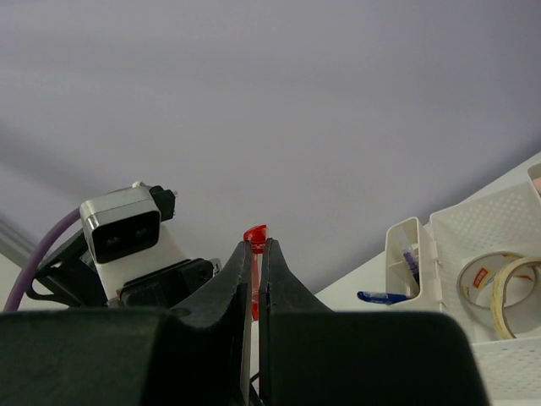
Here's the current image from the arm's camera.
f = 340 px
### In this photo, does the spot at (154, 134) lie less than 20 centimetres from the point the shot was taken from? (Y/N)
N

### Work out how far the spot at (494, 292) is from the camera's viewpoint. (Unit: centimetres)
About 36.4 centimetres.

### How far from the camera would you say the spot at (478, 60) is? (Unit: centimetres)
Roughly 51.9 centimetres from the viewpoint.

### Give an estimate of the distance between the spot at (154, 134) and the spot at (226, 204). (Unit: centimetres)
Just about 17.2 centimetres.

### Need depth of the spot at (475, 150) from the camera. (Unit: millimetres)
Estimated at 579 millimetres.

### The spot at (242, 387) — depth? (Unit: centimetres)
Close to 7.5 centimetres.

